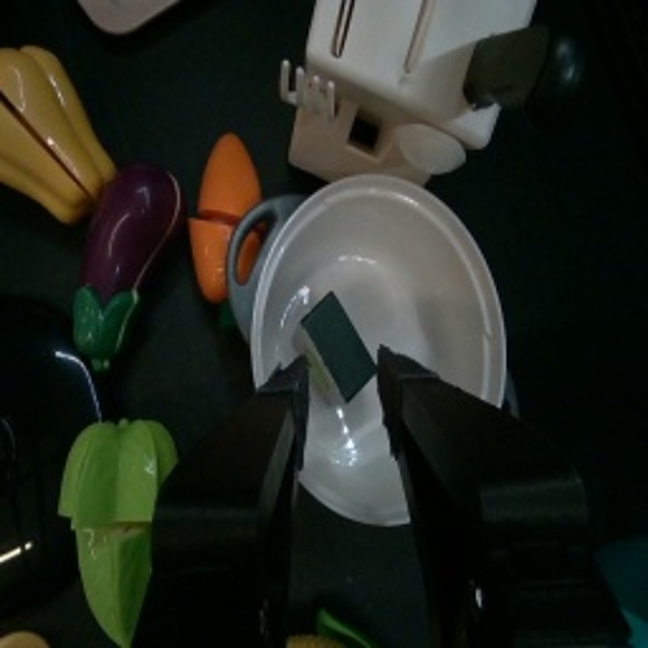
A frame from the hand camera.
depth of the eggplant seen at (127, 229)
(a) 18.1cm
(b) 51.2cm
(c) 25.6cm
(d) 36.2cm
(a)
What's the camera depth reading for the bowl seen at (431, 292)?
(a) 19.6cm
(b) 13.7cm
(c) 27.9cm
(a)
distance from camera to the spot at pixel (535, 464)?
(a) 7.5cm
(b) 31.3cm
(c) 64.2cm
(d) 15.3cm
(a)
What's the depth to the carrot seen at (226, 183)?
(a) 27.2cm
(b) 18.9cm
(b)
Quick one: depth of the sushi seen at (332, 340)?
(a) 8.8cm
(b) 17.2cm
(b)
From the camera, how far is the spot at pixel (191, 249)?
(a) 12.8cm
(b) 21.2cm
(b)
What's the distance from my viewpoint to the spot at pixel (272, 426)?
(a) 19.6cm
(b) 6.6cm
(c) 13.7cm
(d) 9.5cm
(d)
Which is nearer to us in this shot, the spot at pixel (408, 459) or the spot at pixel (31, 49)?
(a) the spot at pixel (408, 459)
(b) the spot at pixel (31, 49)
(a)
